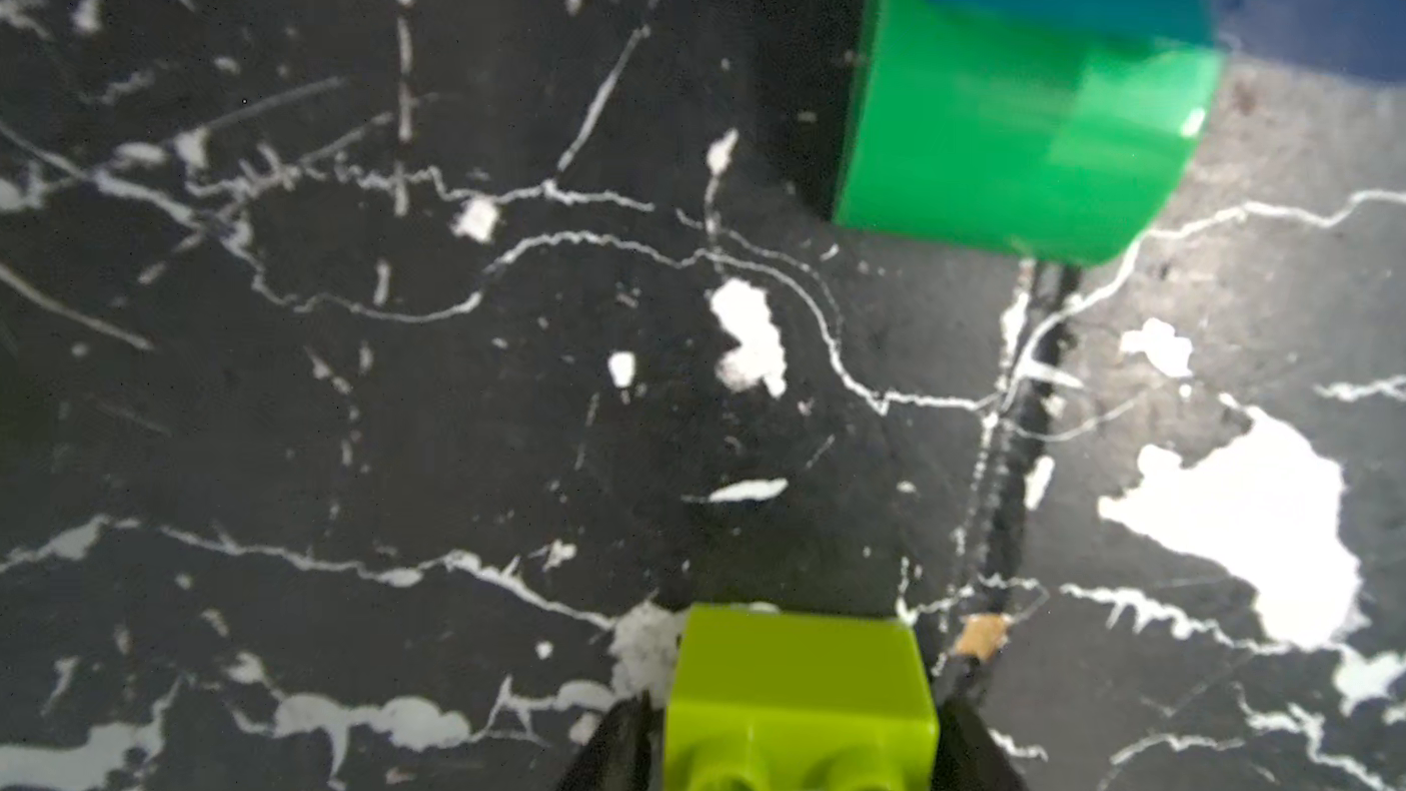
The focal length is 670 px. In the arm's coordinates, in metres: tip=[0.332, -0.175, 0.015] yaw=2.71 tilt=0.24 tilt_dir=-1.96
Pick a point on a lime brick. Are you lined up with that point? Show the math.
Lime brick: at (800, 768)
Going straight down, the gripper lands at: (796, 737)
Gap right in the image ≈ 0.000 m
Gap up in the image ≈ 0.009 m, after correcting for the viewing angle (in raw pixels, the point is below the landing spot)
Image right, in the arm's axes = (cos(yaw), sin(yaw)) = (cos(2.71), sin(2.71)) = (-0.908, 0.418)
Image up, in the arm's axes = (-sin(yaw), cos(yaw)) = (-0.418, -0.908)
Move = gap right × image right + gap up × image up = 0.000 × (-0.908, 0.418) + 0.009 × (-0.418, -0.908) = (-0.004, -0.008) m
Target = tip + move = (0.332, -0.175) + (-0.004, -0.008) = (0.328, -0.183) m
Distance to move = √((-0.004)² + (-0.008)²) = 0.009 m
Lined up (within 0.02 m)? 0.009 < 0.02, so yes
